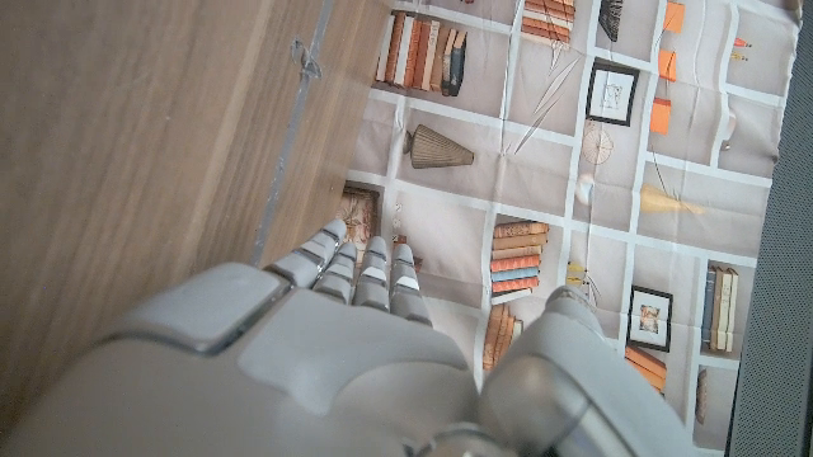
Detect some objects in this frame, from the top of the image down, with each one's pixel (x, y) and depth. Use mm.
1. brown wooden panel: [319, 161], 338 mm
2. bookshelf print fabric backdrop: [673, 194], 579 mm

